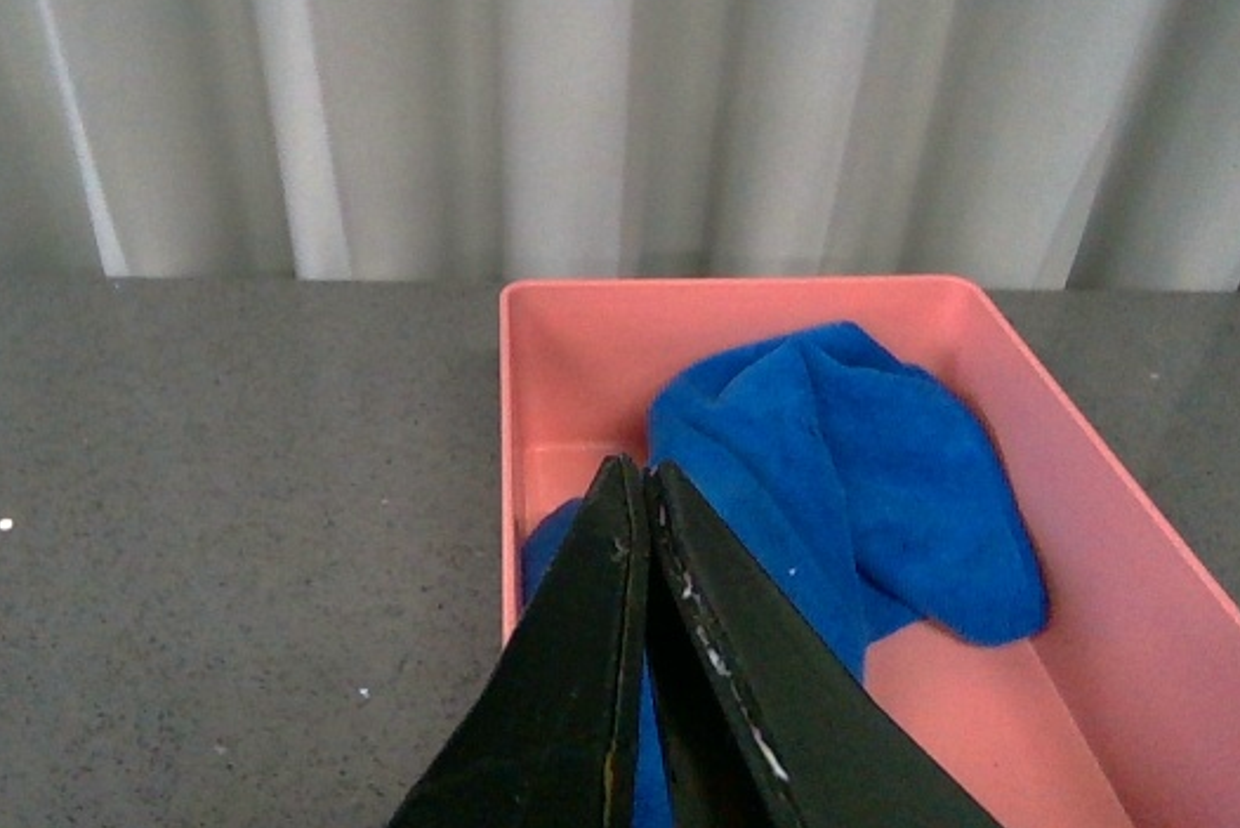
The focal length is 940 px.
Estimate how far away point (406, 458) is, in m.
0.514
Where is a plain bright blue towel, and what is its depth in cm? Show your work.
Position in the image: (847, 489)
Edges: (727, 351), (1005, 640)
Size in pixels = sqrt((1005 - 727)^2 + (640 - 351)^2) = 401 px
True size ≈ 17.8 cm
Depth = focal length * true size / size in pixels = 940 * 17.8 / 401 = 41.7 cm
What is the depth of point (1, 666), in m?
0.401
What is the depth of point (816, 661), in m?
0.069
